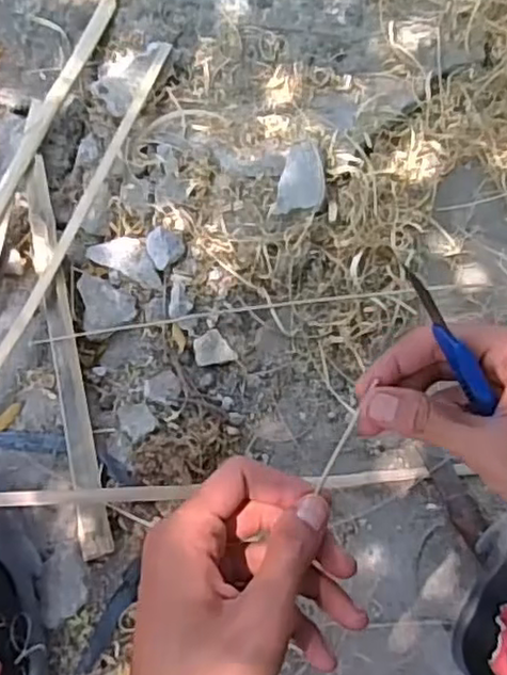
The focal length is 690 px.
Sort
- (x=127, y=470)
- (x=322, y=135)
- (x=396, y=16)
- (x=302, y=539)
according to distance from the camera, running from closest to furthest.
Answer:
(x=302, y=539) → (x=127, y=470) → (x=322, y=135) → (x=396, y=16)

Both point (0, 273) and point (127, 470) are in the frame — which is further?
point (0, 273)

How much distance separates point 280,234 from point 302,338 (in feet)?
0.521

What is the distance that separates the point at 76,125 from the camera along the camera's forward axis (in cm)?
112.5

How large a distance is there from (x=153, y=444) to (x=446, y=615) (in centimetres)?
42.6

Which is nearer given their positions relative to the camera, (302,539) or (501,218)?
(302,539)

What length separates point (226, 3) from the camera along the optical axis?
3.738 feet

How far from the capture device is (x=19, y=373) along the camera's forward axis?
976mm

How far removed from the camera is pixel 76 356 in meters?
0.953

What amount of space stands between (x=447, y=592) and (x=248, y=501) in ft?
2.091

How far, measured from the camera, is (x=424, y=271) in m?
1.045

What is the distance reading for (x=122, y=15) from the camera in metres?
1.140

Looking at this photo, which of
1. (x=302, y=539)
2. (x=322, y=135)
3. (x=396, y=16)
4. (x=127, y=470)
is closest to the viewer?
(x=302, y=539)

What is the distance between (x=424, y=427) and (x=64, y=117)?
960 mm

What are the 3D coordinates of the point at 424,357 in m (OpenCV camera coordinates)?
(0.086, 0.010, 0.348)

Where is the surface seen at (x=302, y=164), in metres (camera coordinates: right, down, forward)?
(0.072, -0.253, 1.004)

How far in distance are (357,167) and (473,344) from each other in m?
0.743

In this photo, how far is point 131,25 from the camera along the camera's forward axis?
1.141 meters

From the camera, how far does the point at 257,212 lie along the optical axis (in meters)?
1.042

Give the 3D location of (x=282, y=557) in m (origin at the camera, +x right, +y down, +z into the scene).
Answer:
(0.013, 0.098, 0.312)

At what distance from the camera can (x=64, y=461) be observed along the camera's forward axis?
93.4 centimetres

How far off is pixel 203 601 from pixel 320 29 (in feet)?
3.419

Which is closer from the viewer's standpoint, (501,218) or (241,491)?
(241,491)
